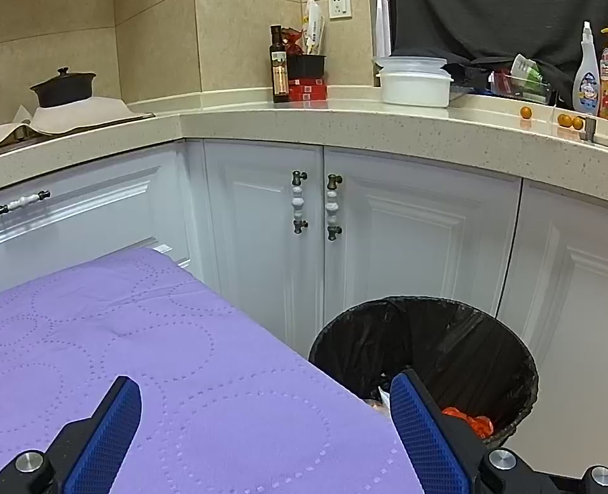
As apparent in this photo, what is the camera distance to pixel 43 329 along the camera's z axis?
0.344 m

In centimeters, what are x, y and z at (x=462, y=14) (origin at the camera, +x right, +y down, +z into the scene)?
(47.1, -67.6, 91.6)

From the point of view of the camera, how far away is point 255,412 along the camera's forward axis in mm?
259

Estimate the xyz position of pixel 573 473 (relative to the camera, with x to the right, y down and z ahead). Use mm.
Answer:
(504, 385, 488)

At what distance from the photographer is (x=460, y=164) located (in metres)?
0.523

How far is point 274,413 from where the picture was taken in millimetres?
259

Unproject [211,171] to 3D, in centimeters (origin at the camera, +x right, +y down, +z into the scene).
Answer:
(-21.3, -17.7, 88.2)

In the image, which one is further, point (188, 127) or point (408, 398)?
point (188, 127)

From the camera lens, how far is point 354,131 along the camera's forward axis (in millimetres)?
588

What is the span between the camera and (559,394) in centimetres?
50.0

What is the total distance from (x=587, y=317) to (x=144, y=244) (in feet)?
2.981

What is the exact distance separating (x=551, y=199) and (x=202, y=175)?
0.741 m

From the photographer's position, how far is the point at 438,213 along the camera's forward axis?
57.5cm

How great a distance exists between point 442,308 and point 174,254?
685 mm

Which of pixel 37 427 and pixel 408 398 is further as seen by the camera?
pixel 37 427

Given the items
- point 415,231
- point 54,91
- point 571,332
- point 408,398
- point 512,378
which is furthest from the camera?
point 54,91

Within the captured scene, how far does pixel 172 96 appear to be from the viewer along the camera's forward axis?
1.054 m

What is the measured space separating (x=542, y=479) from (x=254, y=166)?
30.28 inches

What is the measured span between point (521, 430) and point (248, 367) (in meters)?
0.554

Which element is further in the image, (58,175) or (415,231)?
(58,175)

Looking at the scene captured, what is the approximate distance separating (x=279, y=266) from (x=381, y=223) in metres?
0.277

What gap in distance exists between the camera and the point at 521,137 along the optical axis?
0.426 m

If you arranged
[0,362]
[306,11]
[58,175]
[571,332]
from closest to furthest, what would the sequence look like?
[0,362] < [571,332] < [58,175] < [306,11]
